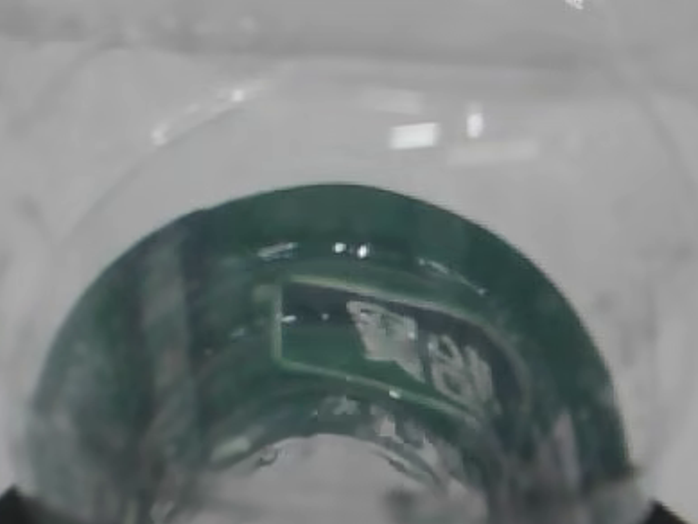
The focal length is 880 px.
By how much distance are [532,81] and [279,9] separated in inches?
4.41

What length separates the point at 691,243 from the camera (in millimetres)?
317

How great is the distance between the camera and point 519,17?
369 mm

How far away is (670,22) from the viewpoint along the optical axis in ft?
1.193

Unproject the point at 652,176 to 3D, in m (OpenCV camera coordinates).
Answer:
(0.117, -0.033, 0.346)

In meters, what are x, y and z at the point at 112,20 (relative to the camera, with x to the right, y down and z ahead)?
(-0.102, -0.104, 0.375)

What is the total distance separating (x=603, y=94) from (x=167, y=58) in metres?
0.186

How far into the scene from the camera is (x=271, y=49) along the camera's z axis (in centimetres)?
37.8

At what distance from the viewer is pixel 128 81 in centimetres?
36.7

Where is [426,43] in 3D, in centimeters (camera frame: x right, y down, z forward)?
(3.3, -9.3, 37.6)

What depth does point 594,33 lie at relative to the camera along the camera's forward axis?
36.9 cm

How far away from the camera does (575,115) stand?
368 millimetres

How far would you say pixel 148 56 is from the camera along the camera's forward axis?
37.4 cm

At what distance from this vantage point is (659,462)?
246 mm
